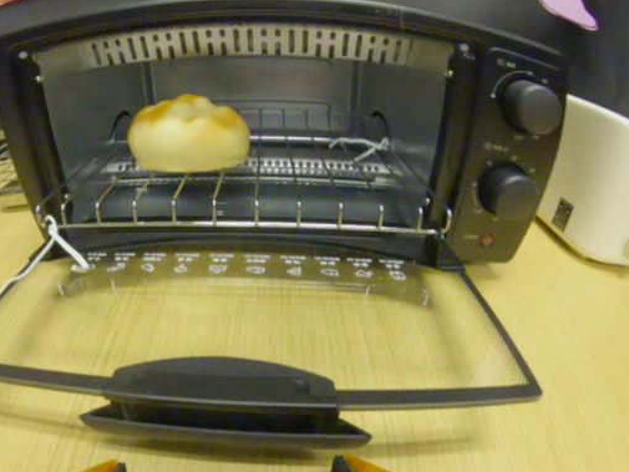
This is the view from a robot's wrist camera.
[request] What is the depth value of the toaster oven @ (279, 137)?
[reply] Approx. 422 mm
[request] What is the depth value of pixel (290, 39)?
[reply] Approx. 192 mm
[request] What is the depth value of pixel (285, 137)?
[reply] Approx. 424 mm
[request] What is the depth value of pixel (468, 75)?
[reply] Approx. 200 mm
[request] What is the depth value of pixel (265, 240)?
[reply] Approx. 259 mm
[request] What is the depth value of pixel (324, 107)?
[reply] Approx. 415 mm
